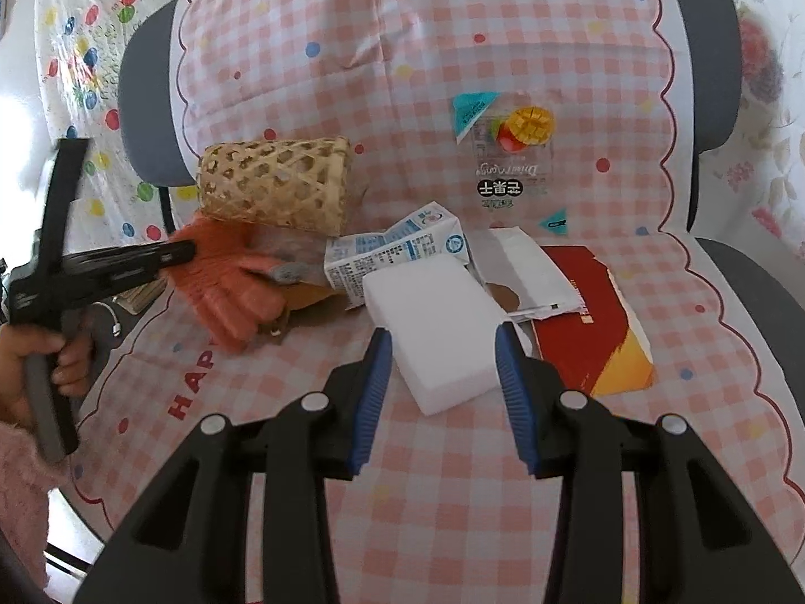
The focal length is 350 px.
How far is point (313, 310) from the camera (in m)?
0.251
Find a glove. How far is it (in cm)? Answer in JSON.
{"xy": [230, 289], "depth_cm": 21.8}
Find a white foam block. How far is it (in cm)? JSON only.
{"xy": [437, 323], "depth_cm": 19.5}
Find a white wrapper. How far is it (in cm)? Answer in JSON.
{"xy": [526, 268], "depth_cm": 26.5}
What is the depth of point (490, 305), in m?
0.206
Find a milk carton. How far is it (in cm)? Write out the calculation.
Position in the image: (398, 248)
Opposite edges: (328, 280), (460, 227)
Size in the image = √((460 − 328)² + (280 − 227)²) = 142 px
Physical size ≈ 10.6 cm
Depth = focal length × physical size / size in the image = 350 × 10.6 / 142 = 26.1 cm
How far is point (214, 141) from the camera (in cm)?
31.7
